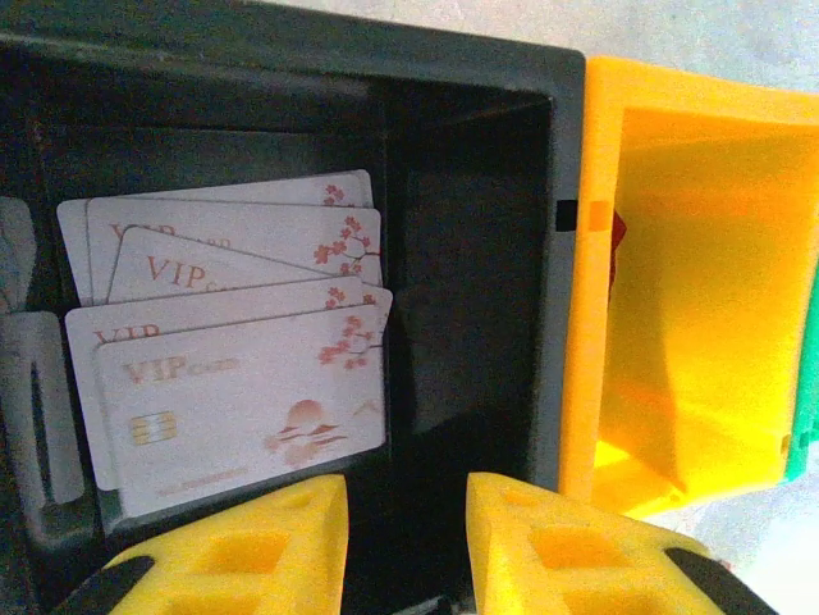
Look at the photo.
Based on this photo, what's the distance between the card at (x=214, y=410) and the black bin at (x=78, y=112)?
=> Just about 0.089 m.
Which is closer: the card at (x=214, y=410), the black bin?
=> Closer: the black bin
